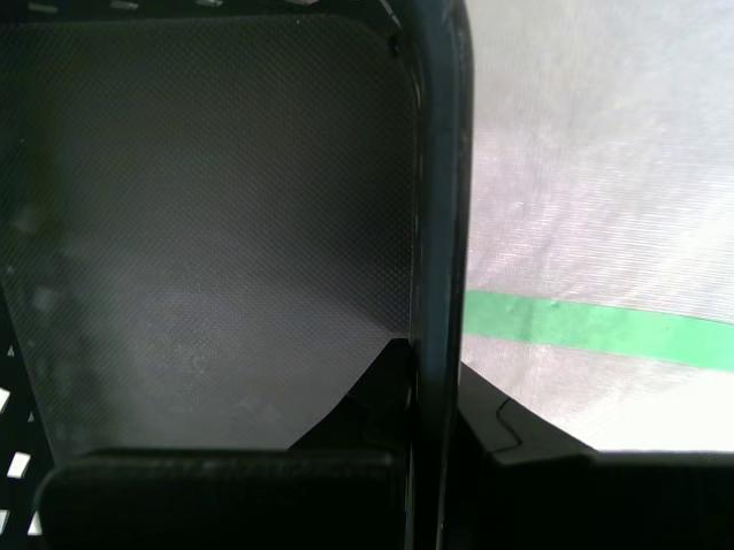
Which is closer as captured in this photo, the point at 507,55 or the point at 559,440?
the point at 559,440

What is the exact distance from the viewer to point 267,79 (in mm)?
141

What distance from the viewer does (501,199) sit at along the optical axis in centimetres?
16.4

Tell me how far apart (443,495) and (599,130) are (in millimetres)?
134

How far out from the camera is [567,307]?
171 millimetres

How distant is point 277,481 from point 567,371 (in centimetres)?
16.9

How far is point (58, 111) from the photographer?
15.5 cm

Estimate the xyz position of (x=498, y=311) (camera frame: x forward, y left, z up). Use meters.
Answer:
(0.176, -0.052, -0.014)

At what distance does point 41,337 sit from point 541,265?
20.1cm

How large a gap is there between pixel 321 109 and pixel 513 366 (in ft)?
0.40

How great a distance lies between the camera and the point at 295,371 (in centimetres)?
17.3

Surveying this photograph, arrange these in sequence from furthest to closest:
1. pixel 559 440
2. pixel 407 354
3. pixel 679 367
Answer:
pixel 679 367
pixel 407 354
pixel 559 440

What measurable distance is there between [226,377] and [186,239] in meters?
0.06

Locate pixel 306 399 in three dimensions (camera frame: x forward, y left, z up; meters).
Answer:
(0.176, 0.024, -0.049)

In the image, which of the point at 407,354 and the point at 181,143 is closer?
the point at 407,354

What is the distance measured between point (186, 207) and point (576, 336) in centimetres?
15.5

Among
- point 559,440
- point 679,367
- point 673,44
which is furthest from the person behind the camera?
point 679,367

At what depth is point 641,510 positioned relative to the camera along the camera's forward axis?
0.04 m

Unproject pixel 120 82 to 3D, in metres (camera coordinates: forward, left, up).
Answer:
(0.149, 0.082, 0.064)

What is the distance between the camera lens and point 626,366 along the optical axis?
173 mm

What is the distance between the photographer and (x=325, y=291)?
161mm

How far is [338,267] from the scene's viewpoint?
15.7 centimetres
